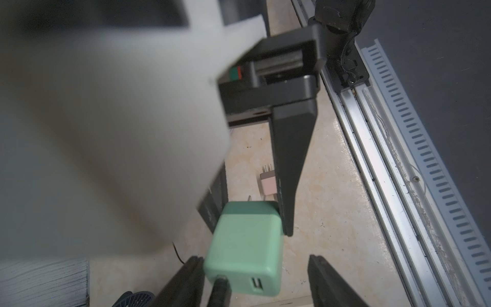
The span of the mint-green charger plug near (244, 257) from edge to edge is 3.9 centimetres.
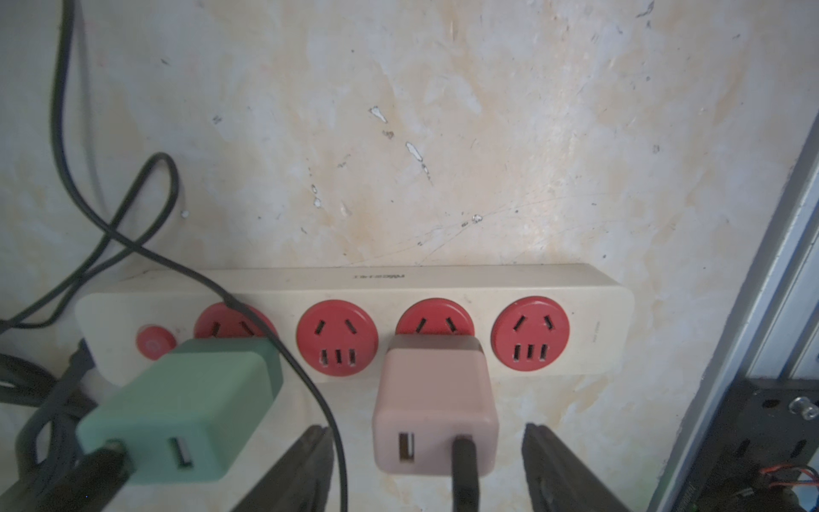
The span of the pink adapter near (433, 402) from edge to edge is 3.7 centimetres.
